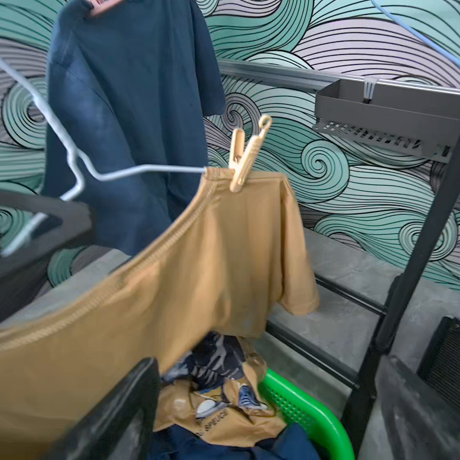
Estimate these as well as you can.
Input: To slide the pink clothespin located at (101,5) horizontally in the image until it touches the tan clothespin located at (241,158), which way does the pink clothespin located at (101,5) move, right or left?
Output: Right
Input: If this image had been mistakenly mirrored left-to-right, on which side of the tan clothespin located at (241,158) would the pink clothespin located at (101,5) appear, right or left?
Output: Right
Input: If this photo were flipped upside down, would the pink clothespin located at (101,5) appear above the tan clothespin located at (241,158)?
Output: No
